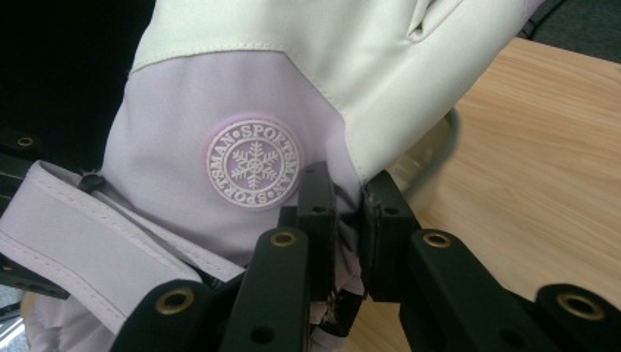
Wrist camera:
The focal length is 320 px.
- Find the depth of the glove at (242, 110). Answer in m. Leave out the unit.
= 0.084
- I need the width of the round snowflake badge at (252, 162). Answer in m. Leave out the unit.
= 0.026
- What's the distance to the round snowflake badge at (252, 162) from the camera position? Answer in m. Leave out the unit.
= 0.086
